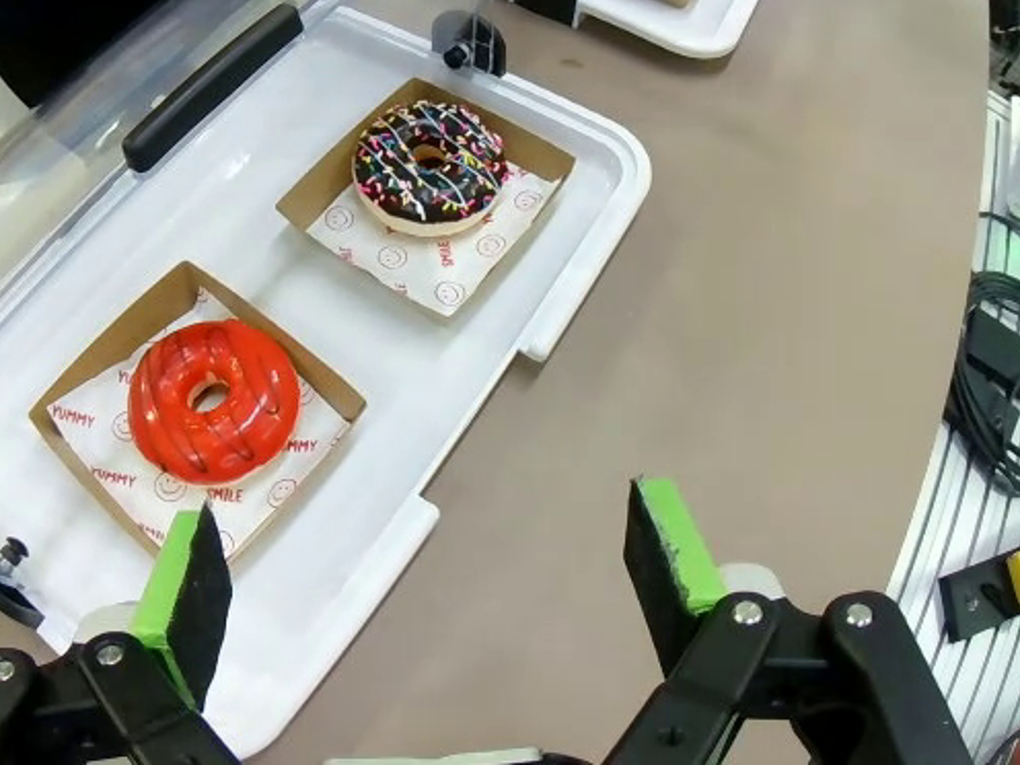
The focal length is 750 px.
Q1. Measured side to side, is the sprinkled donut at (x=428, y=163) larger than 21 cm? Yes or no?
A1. No.

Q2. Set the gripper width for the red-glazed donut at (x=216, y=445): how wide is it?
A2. 9.2 cm.

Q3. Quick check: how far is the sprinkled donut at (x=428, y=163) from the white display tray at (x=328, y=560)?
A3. 23.8 cm.

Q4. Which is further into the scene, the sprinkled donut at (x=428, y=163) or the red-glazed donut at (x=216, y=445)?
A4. The sprinkled donut.

